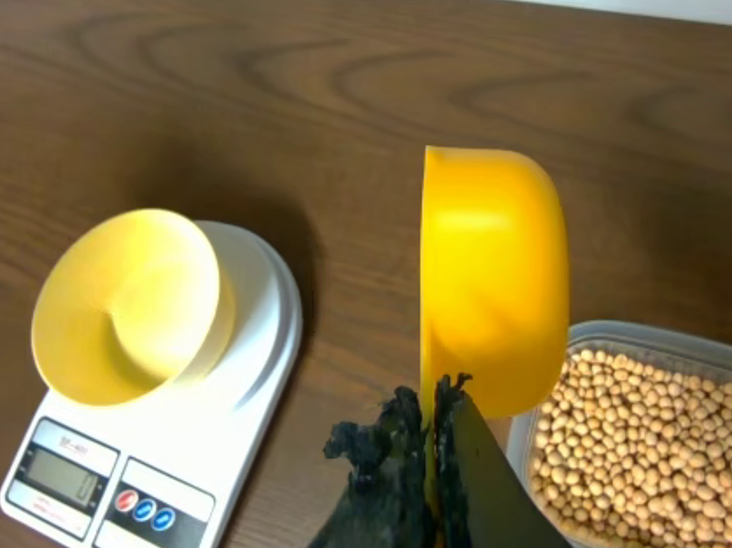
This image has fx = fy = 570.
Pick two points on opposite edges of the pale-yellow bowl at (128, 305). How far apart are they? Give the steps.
Actual size ≈ 12.0 cm
Edge pixels: (33, 353), (218, 260)
Apparent size = sqrt((218 - 33)^2 + (353 - 260)^2) = 207 px
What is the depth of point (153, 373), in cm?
35.1
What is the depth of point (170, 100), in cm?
49.7
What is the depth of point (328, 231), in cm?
41.9
